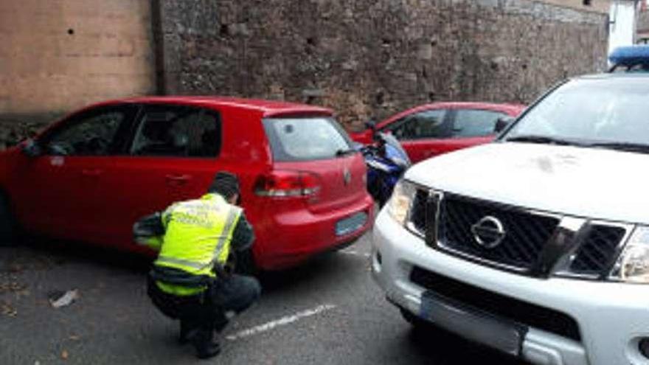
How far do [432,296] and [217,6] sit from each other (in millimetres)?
9817

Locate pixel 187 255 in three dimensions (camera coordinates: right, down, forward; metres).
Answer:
(-0.79, 0.42, 3.72)

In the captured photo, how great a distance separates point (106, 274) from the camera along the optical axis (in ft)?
18.3

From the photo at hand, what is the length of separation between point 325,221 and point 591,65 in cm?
2260

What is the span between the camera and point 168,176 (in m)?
5.08

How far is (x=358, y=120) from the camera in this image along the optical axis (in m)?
15.2

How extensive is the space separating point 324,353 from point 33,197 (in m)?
3.53

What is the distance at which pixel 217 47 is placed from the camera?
39.5 feet

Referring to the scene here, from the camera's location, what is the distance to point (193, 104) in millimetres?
5250

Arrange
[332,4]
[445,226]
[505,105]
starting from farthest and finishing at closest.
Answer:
1. [332,4]
2. [505,105]
3. [445,226]

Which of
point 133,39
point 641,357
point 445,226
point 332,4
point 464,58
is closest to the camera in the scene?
point 641,357

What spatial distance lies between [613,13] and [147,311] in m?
25.8

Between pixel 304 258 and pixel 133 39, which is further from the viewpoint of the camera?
pixel 133 39

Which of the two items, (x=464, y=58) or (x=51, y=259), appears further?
(x=464, y=58)

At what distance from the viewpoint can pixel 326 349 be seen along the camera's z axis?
4.11 meters

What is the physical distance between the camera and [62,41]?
10234 millimetres

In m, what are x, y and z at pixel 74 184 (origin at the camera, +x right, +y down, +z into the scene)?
(-2.21, 0.02, 5.72)

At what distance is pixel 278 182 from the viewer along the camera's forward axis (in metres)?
4.70

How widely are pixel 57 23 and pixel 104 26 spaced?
2.66ft

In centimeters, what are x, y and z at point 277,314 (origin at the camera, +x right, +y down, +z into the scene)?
(-34, 96, 470)

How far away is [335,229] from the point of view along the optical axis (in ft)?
16.7

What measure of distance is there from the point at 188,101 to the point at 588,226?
351 centimetres

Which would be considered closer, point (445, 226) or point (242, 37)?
point (445, 226)
